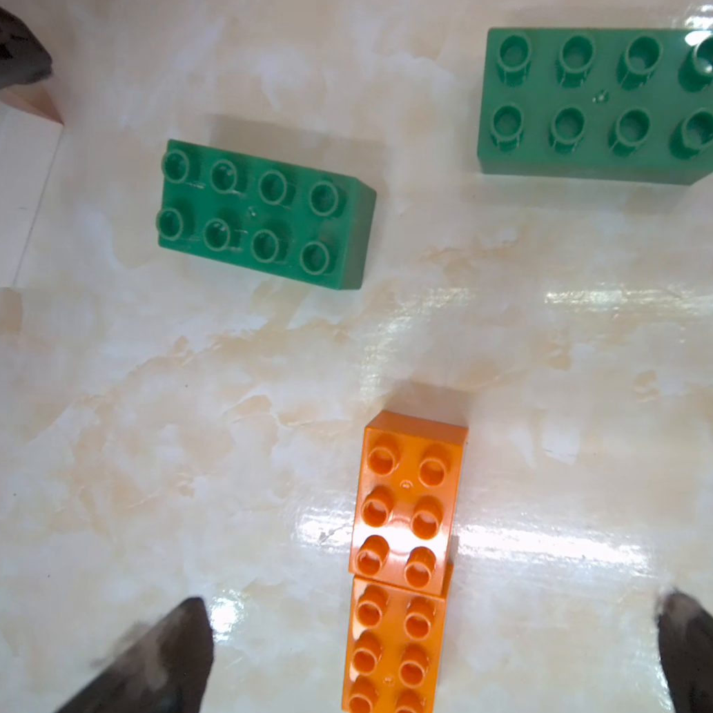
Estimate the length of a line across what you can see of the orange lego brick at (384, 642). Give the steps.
True size ≈ 3.1 cm
Edge pixels: (348, 638), (440, 650)
Apparent size = √((440 − 348)² + (650 − 638)²) = 93 px
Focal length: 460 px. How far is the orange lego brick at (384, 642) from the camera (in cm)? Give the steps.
Depth = focal length × true size / apparent size = 460 × 3.1 / 93 = 15.3 cm
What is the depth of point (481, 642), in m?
0.169
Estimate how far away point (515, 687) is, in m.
0.169
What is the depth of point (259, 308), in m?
0.168
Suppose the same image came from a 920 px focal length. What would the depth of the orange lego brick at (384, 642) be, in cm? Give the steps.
Depth = focal length × true size / apparent size = 920 × 3.1 / 93 = 30.7 cm
